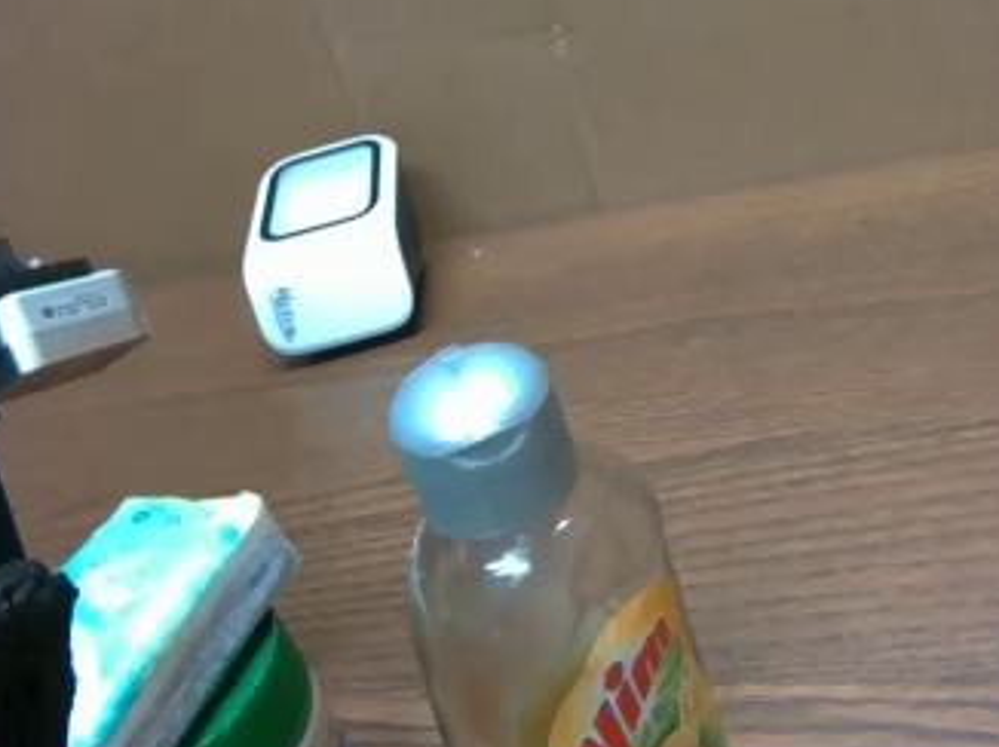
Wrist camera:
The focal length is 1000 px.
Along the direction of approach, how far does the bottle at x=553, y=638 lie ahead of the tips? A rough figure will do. 67 millimetres.
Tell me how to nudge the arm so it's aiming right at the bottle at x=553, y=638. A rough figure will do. Left: 7 millimetres / down: 72 millimetres.
